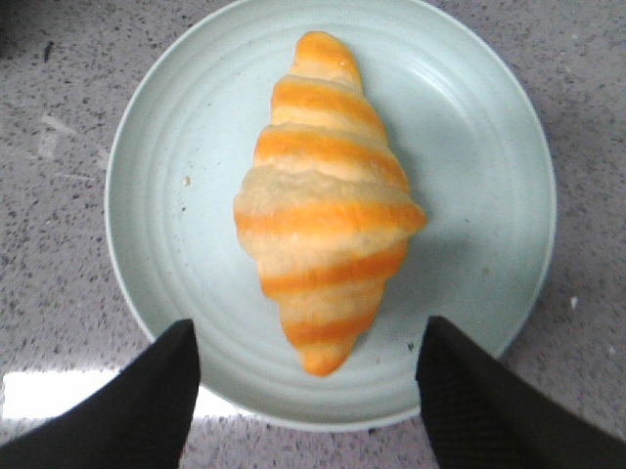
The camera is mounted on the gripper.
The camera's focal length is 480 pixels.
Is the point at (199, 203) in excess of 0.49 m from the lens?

No.

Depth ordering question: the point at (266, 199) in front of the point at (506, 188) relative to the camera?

Yes.

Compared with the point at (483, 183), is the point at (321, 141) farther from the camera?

No.

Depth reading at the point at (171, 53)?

0.226 m.

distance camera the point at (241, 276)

0.237 m.

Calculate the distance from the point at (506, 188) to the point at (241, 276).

0.138 m.

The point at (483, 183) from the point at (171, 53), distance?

0.163 m.

